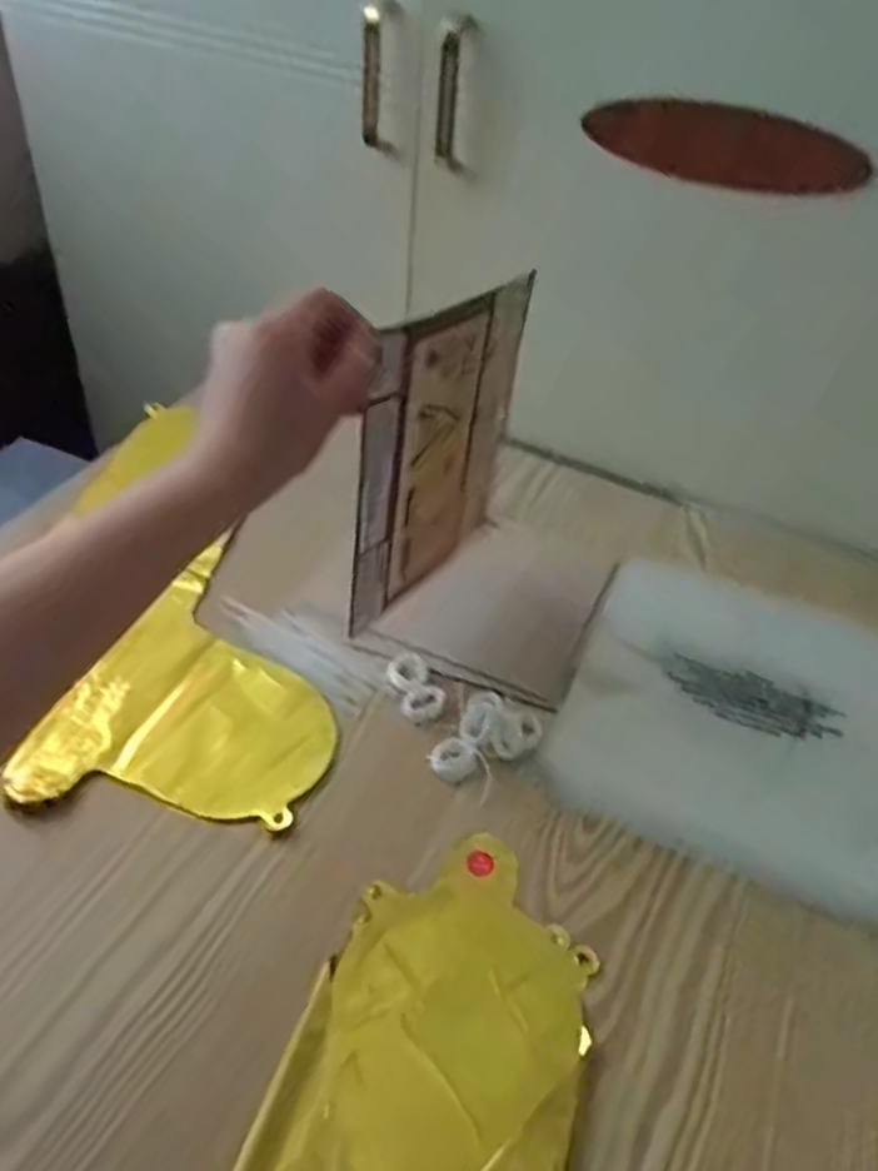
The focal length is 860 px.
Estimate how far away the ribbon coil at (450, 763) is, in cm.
51.4
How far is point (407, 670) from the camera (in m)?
0.556
